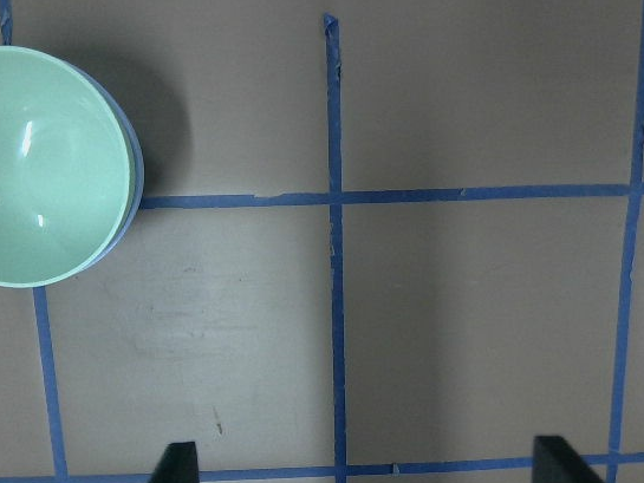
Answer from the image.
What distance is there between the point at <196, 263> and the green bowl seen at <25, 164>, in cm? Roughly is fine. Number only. 16
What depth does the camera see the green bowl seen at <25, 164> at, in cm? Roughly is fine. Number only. 44
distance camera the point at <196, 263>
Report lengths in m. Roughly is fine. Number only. 0.48
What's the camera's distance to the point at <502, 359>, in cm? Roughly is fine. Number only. 50
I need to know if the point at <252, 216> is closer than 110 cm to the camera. yes
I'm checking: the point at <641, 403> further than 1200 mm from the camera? no
